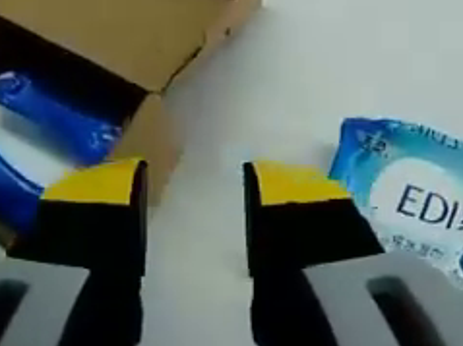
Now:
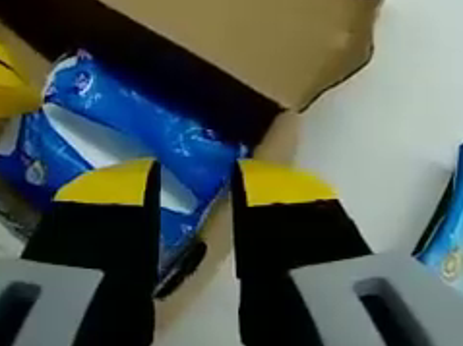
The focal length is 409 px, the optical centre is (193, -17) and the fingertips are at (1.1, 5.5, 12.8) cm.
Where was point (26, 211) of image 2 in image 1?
out of view
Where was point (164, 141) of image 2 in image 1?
[83, 140]
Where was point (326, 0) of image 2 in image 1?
[205, 8]
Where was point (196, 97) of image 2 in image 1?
[99, 99]
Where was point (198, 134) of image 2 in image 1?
[108, 132]
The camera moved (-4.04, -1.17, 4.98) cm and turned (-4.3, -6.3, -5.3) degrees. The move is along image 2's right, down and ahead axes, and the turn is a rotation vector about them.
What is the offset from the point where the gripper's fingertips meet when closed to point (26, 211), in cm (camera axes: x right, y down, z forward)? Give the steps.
In image 1: out of view, so can't triangulate
Depth by eye: about 20.3 cm
Right of the camera: about -10.0 cm
Down from the camera: about 13.8 cm
From the fingertips = (right, down, depth) - fingertips = (-10.0, 13.8, 20.3) - (1.1, 5.5, 12.8) = (-11.1, 8.3, 7.5) cm
Between the fingers? no
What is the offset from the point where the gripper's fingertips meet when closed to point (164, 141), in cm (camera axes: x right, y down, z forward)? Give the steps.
In image 1: (83, 140)
Lens distortion: too large to triangulate
Depth by eye: about 18.7 cm
Right of the camera: about -1.4 cm
Down from the camera: about 7.7 cm
From the fingertips = (right, down, depth) - fingertips = (-1.4, 7.7, 18.7) - (1.1, 5.5, 12.8) = (-2.5, 2.2, 5.9) cm
Between the fingers? no
